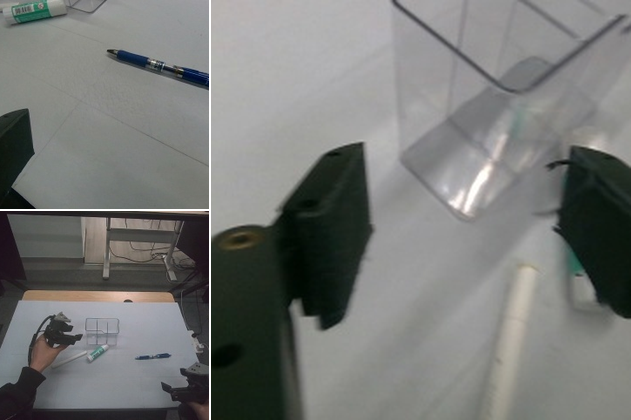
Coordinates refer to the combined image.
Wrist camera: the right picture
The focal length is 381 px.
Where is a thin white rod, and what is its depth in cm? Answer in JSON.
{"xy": [511, 336], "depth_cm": 17.0}
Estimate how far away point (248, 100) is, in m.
0.229
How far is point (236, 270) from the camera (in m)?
0.068
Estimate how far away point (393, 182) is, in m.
0.212
